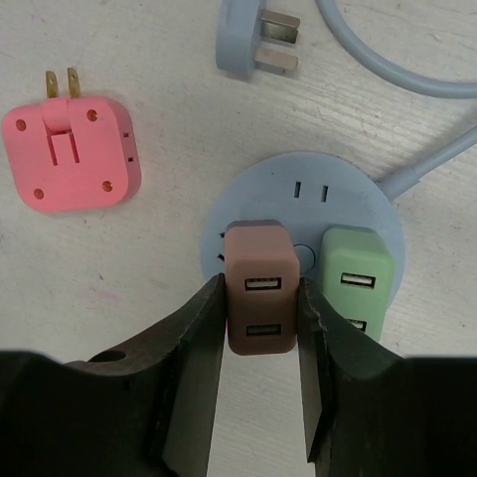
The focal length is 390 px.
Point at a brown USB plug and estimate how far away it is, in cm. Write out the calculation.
Position in the image: (260, 258)
Edges: (227, 288), (297, 288)
Span in pixels = 297 - 227 = 70 px
True span ≈ 2.4 cm
Depth = focal length × true span / span in pixels = 390 × 2.4 / 70 = 13.4 cm
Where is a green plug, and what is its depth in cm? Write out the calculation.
Position in the image: (355, 275)
Edges: (318, 274), (390, 288)
Span in pixels = √((390 - 318)² + (288 - 274)²) = 73 px
True span ≈ 2.7 cm
Depth = focal length × true span / span in pixels = 390 × 2.7 / 73 = 14.4 cm
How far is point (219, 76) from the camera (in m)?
0.200
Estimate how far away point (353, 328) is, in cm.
9.5
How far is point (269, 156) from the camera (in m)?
0.208
